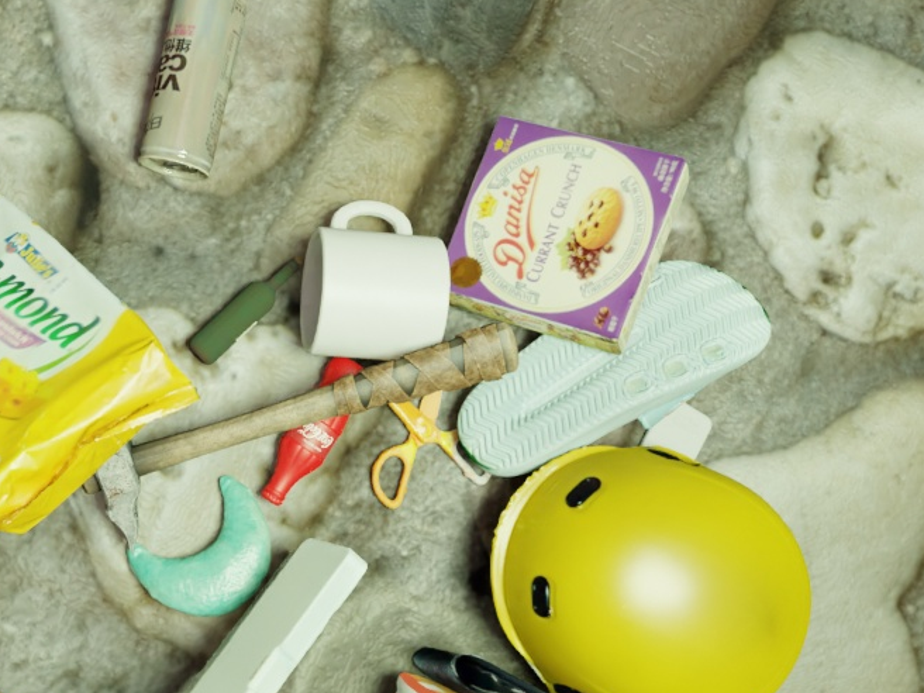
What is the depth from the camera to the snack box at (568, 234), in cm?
95.1
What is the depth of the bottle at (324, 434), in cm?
95.4
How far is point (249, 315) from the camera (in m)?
0.94
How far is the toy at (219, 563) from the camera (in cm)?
94.5
